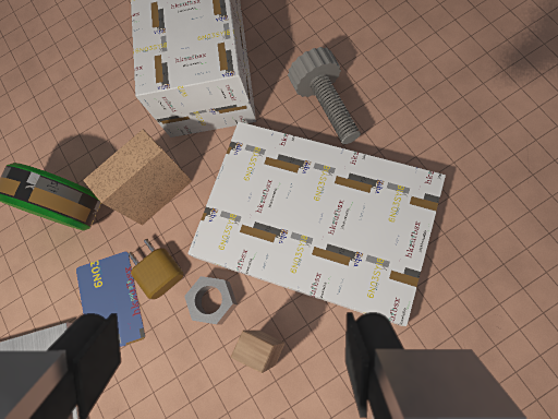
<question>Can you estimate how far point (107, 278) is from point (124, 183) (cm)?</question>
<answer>11.4 centimeters</answer>
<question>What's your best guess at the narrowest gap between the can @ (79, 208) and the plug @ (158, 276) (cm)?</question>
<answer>4.2 centimeters</answer>
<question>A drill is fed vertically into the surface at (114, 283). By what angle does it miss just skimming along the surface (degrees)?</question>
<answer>90 degrees</answer>
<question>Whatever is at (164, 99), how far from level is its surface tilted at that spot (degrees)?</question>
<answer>90 degrees</answer>
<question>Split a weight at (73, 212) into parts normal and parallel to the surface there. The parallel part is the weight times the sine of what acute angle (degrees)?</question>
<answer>69 degrees</answer>
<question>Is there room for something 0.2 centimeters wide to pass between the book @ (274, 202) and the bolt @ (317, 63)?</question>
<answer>yep</answer>
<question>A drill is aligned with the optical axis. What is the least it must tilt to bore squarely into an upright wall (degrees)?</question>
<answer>73 degrees</answer>
